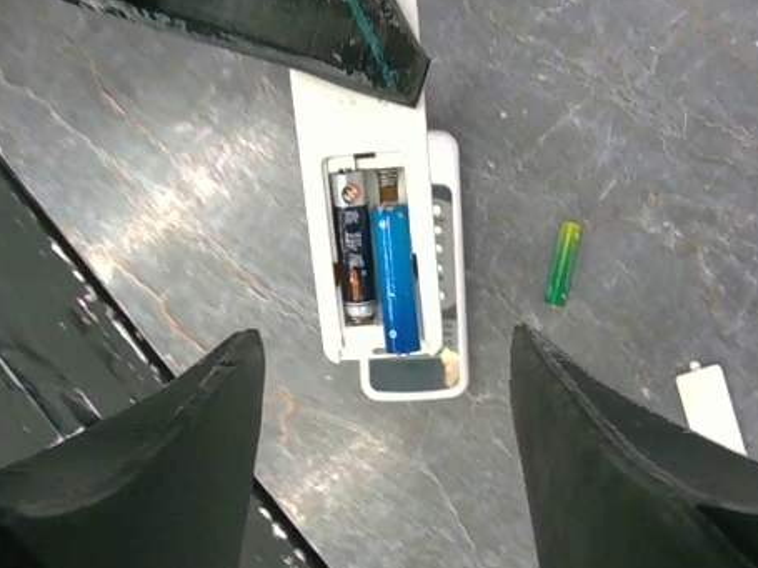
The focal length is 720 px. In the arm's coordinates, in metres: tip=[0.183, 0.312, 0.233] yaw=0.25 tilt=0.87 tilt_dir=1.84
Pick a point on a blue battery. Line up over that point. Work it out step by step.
Blue battery: at (398, 300)
Where the gripper would land: (391, 319)
Error right in the picture ~ 0.002 m
Error up in the picture ~ 0.005 m
Picture right, in the arm's axes = (cos(yaw), sin(yaw)) = (cos(0.25), sin(0.25)) = (0.969, 0.247)
Picture up, in the arm's axes = (-sin(yaw), cos(yaw)) = (-0.247, 0.969)
Move = error right * picture right + error up * picture up = 0.002 * (0.969, 0.247) + 0.005 * (-0.247, 0.969) = (0.001, 0.005) m
Goal = tip + move = (0.183, 0.312) + (0.001, 0.005) = (0.184, 0.317) m
Length of the move = sqrt(0.001**2 + 0.005**2) = 0.005 m
Already lined up (within 0.02 m)? 0.005 < 0.02, so yes
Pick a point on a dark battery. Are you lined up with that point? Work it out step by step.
Dark battery: at (350, 180)
Where the gripper would land: (391, 319)
Error right in the picture ~ -0.011 m
Error up in the picture ~ 0.038 m
Picture right, in the arm's axes = (cos(yaw), sin(yaw)) = (cos(0.25), sin(0.25)) = (0.969, 0.247)
Picture up, in the arm's axes = (-sin(yaw), cos(yaw)) = (-0.247, 0.969)
Move = error right * picture right + error up * picture up = -0.011 * (0.969, 0.247) + 0.038 * (-0.247, 0.969) = (-0.020, 0.034) m
Goal = tip + move = (0.183, 0.312) + (-0.020, 0.034) = (0.163, 0.346) m
Length of the move = sqrt((-0.020)**2 + 0.034**2) = 0.039 m
Lined up (within 0.02 m)? 0.039 >= 0.02, so no
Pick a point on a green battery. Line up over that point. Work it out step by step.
Green battery: at (570, 234)
Where the gripper would land: (391, 319)
Error right in the picture ~ 0.088 m
Error up in the picture ~ 0.028 m
Picture right, in the arm's axes = (cos(yaw), sin(yaw)) = (cos(0.25), sin(0.25)) = (0.969, 0.247)
Picture up, in the arm's axes = (-sin(yaw), cos(yaw)) = (-0.247, 0.969)
Move = error right * picture right + error up * picture up = 0.088 * (0.969, 0.247) + 0.028 * (-0.247, 0.969) = (0.078, 0.049) m
Goal = tip + move = (0.183, 0.312) + (0.078, 0.049) = (0.261, 0.361) m
Length of the move = sqrt(0.078**2 + 0.049**2) = 0.092 m
Already lined up (within 0.02 m)? 0.092 >= 0.02, so no
